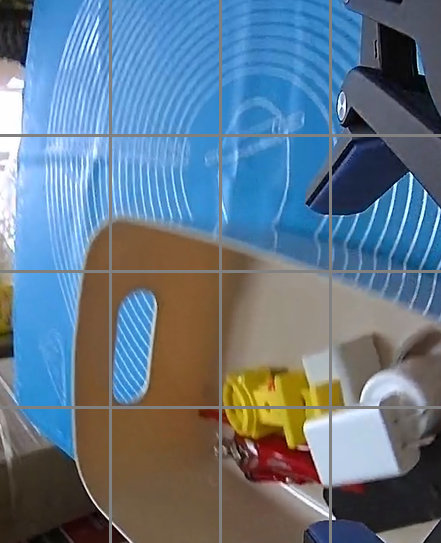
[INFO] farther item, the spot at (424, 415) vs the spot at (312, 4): the spot at (312, 4)
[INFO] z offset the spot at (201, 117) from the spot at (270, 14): 0.053 metres
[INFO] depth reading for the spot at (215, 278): 0.366 metres
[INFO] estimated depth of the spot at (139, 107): 0.437 metres
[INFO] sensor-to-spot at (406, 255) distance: 0.295 metres
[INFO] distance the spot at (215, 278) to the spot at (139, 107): 0.172 metres
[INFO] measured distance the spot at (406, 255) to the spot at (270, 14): 0.185 metres
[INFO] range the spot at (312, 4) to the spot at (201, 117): 0.120 metres
